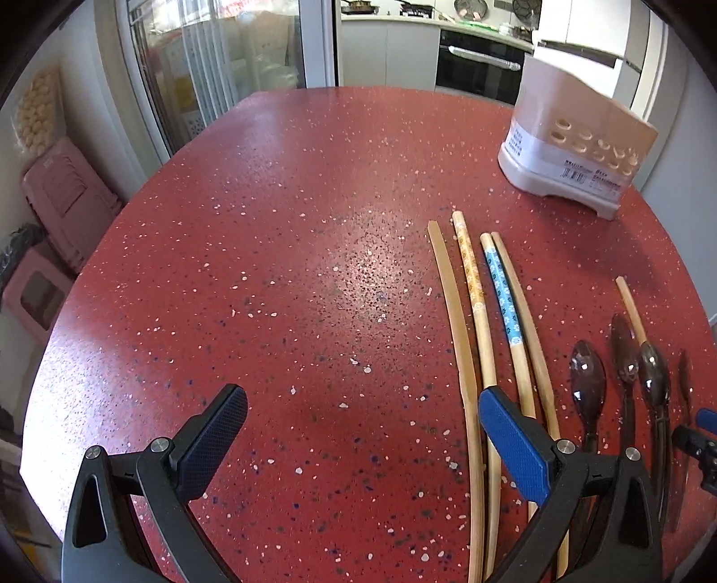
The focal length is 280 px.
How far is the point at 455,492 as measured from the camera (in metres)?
0.11

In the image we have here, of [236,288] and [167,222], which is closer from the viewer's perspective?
[236,288]

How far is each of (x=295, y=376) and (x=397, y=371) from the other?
55mm

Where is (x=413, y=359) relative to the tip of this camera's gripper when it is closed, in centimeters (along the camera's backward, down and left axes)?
(-1.7, -0.6, -2.9)

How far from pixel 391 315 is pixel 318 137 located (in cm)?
25.4

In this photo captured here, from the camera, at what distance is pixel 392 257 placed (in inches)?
7.27

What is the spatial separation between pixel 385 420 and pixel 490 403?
0.177 ft

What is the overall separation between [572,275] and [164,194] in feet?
1.40

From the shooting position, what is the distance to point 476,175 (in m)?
0.24

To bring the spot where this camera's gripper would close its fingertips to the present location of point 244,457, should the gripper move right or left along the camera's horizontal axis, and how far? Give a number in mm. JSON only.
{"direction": "left", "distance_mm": 61}

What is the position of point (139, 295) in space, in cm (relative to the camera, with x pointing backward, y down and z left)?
(-17.4, -0.9, 18.3)

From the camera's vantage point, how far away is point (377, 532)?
3.94 inches

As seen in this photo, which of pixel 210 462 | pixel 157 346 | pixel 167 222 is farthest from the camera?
pixel 167 222

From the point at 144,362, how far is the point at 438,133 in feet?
1.29

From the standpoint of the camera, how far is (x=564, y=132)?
170mm

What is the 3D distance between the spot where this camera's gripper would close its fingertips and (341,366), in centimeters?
1.9

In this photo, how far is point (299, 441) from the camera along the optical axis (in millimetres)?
125

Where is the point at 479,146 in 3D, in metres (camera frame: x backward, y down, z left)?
(-0.284, -0.200, -0.148)

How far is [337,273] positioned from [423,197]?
108 millimetres

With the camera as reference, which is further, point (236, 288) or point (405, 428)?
point (236, 288)

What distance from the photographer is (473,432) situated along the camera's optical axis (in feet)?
0.40

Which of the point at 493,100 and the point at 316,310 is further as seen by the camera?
the point at 493,100

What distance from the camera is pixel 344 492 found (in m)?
0.11

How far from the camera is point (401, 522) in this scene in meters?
0.10

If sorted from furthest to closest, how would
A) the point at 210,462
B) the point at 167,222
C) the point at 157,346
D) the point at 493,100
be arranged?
the point at 493,100 > the point at 167,222 > the point at 157,346 > the point at 210,462

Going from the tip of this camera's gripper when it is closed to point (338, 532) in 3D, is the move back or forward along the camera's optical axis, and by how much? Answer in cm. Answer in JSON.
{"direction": "back", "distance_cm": 3.0}

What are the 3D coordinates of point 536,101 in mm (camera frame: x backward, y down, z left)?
(-158, -183, -156)
